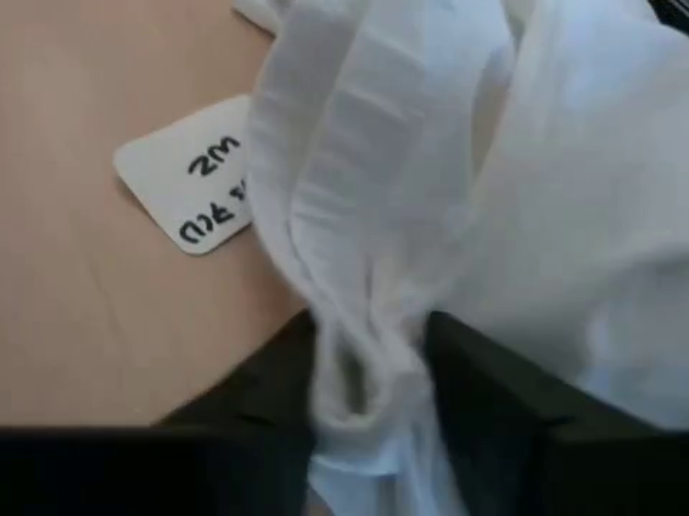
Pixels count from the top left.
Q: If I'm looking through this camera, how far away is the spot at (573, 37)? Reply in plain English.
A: The distance between the lens and the spot at (573, 37) is 143 millimeters.
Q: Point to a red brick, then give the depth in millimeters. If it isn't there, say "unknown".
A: unknown
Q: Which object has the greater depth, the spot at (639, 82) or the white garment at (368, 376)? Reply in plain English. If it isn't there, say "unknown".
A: Looking at the spot at (639, 82) and the white garment at (368, 376), the one further back is the spot at (639, 82).
